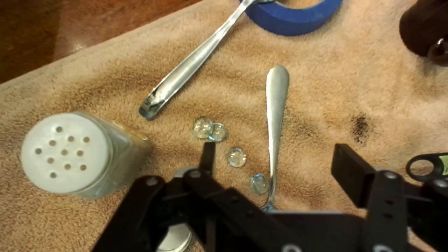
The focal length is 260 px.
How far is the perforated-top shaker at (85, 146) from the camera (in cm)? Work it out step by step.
Actual size ~ 4.0 cm
Opposite edges: (69, 193), (97, 117)
Apparent size = sqrt((97 - 69)**2 + (193 - 117)**2) = 81 px
Distance = focal length * actual size / apparent size = 260 * 4.0 / 81 = 12.8 cm
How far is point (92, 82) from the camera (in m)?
0.23
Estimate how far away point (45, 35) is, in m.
0.24
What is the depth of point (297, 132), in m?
0.25
